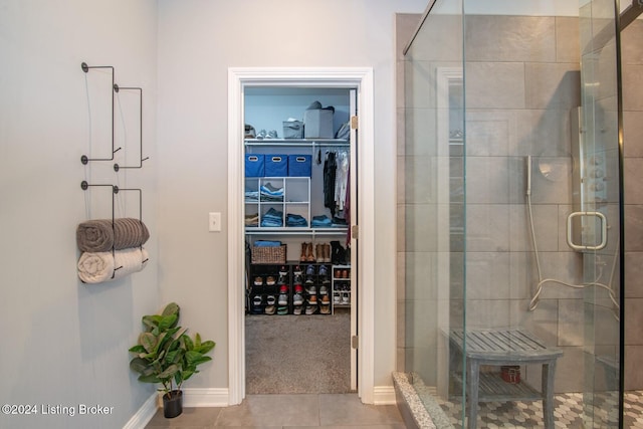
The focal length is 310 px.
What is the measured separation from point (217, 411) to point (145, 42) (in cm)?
214

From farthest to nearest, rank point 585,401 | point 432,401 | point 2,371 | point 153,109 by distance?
point 153,109, point 432,401, point 585,401, point 2,371

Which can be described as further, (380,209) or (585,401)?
(380,209)

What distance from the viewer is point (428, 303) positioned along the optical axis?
1.61 metres

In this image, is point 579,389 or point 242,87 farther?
point 242,87

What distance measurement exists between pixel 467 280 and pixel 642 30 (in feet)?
5.82

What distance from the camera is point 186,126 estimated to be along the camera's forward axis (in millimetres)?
1885

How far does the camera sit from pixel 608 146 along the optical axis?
41.9 inches

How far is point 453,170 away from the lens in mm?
1347

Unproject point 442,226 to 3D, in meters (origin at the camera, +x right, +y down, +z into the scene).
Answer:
(0.56, 0.06, 1.44)

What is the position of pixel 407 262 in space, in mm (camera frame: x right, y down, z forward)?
(518, 291, 1882)

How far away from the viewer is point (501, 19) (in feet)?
4.92

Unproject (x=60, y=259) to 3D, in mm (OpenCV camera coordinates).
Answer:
(-964, 167, 1154)

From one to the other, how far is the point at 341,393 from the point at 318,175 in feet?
8.13

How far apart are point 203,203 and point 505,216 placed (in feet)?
5.55

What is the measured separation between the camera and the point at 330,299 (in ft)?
11.9

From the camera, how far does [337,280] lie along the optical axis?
362cm

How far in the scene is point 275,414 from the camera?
5.88 ft

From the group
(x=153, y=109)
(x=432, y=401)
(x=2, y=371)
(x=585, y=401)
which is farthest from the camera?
(x=153, y=109)

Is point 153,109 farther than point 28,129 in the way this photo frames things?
Yes

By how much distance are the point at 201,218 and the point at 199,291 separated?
45 cm

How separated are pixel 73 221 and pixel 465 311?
1596 mm

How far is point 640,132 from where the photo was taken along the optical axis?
5.84 ft
